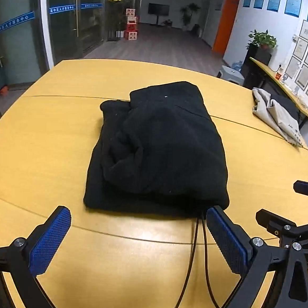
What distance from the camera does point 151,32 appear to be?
4.72 m

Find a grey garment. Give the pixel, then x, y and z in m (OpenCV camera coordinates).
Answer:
[276, 115], at (0.520, -0.167, 0.535)

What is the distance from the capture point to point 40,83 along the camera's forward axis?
1.798ft

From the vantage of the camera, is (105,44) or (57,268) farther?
(105,44)

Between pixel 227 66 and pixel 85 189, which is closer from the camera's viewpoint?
pixel 85 189

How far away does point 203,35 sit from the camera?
186.88 inches

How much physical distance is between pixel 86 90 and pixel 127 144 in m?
0.36

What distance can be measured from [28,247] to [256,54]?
2.79m

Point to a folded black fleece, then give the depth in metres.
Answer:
(159, 149), 0.279 metres

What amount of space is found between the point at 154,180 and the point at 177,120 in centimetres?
12.0

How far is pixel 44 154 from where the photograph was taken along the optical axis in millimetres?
332

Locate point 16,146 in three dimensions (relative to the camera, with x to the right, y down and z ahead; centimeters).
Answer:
(-37.6, -2.5, 32.9)

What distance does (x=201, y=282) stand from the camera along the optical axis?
216 millimetres

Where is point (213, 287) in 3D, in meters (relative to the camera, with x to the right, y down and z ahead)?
(0.117, 0.241, 0.209)

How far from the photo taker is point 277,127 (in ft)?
1.78

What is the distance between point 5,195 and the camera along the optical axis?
24.5cm

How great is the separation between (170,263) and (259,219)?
17.1 cm

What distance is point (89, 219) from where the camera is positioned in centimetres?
26.4

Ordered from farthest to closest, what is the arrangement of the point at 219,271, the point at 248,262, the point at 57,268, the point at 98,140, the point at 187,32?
the point at 187,32
the point at 98,140
the point at 219,271
the point at 57,268
the point at 248,262
